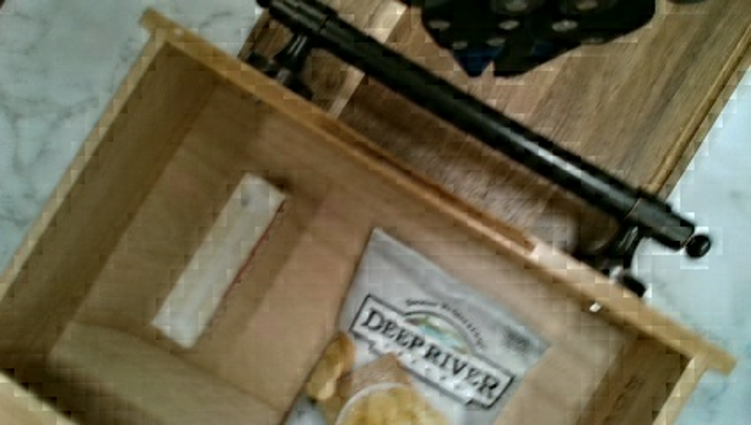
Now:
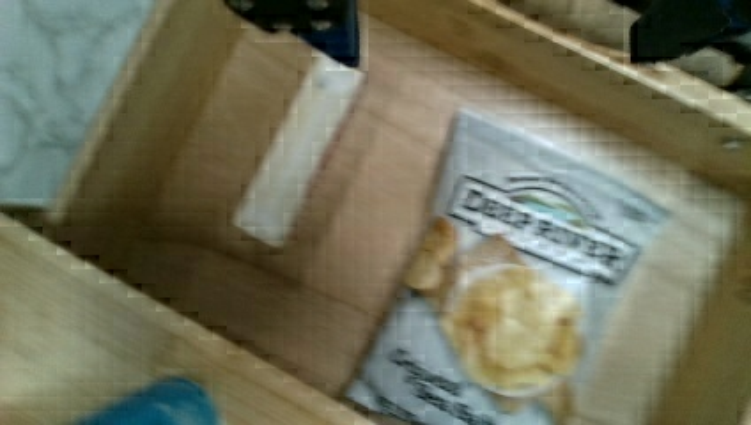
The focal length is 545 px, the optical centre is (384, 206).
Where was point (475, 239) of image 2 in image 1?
[369, 358]
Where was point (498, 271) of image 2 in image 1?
[385, 390]
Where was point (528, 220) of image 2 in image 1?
[419, 343]
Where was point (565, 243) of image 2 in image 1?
[448, 368]
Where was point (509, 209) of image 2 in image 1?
[404, 331]
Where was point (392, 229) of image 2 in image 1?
[304, 331]
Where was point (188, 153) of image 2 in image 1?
[124, 244]
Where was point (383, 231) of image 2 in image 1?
[295, 332]
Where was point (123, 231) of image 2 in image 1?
[55, 316]
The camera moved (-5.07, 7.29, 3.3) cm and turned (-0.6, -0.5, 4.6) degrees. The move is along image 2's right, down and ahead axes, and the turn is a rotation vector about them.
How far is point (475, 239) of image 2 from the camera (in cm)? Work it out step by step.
Same point in image 1: (369, 358)
Lens distortion: small
Without the rotation = (369, 358) rotated by (0.6, 0.5, -4.6) degrees = (386, 352)
Parallax in y = 352 - 239 = 113 px
Pixels from centre = 352 - 206 = 146 px
Depth = (focal length * move down - pixels from centre * move ahead) / parallax = (545 * 7.29 - 146 * 3.3) / 113 = (3973.05 - 481.8) / 113 = 3491.25 / 113 = 30.9 cm
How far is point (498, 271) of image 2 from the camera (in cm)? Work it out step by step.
Same point in image 1: (385, 390)
Lens distortion: small
Without the rotation = (385, 390) rotated by (0.6, 0.5, -4.6) degrees = (404, 383)
Parallax in y = 383 - 271 = 112 px
Pixels from centre = 383 - 206 = 177 px
Depth = (focal length * move down - pixels from centre * move ahead) / parallax = (545 * 7.29 - 177 * 3.3) / 112 = (3973.05 - 584.1) / 112 = 3388.95 / 112 = 30.3 cm
